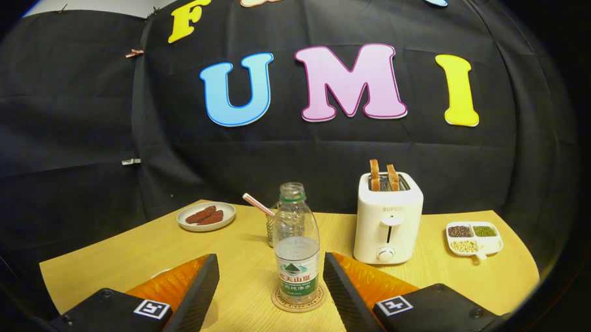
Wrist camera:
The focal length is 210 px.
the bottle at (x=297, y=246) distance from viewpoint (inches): 8.8
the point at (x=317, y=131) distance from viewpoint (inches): 26.2
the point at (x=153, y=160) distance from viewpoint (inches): 35.5
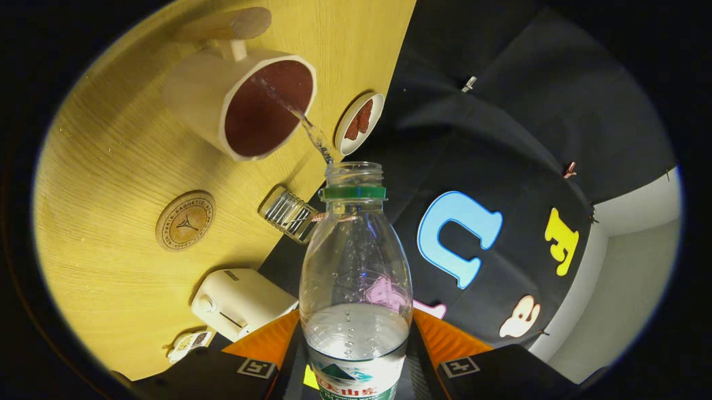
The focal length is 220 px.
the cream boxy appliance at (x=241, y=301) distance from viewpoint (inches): 10.8
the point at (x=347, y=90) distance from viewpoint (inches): 16.6
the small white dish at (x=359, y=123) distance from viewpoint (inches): 22.0
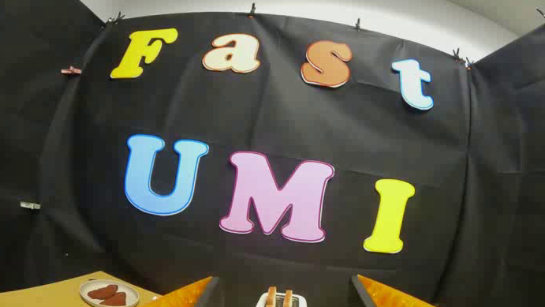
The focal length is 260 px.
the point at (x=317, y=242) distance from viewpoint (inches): 29.9
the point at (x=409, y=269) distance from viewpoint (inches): 28.6
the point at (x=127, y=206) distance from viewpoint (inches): 31.9
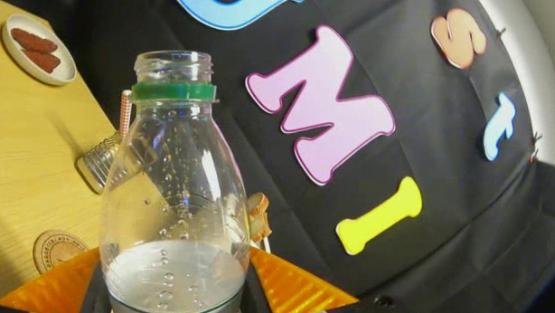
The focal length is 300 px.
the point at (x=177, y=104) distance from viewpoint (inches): 3.7
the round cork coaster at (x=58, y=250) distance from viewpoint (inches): 8.6
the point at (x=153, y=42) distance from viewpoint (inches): 23.7
